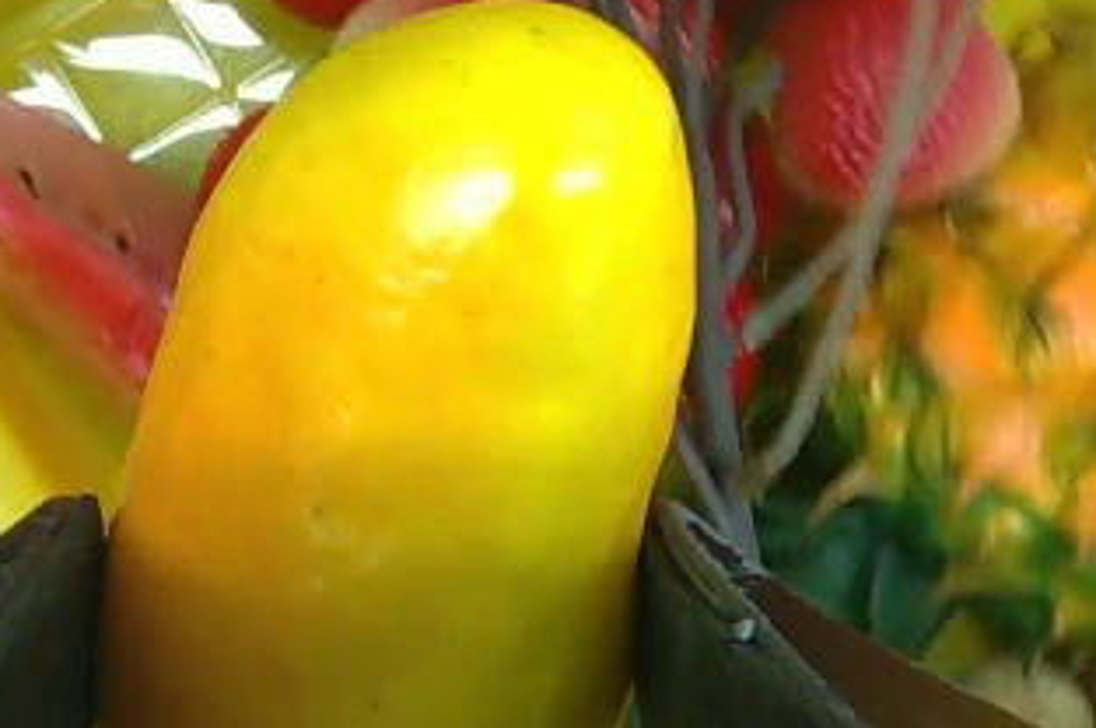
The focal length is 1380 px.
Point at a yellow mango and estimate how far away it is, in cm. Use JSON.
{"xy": [400, 435], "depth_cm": 11.4}
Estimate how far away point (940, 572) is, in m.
0.225
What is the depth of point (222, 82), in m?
0.271
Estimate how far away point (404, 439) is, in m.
0.114
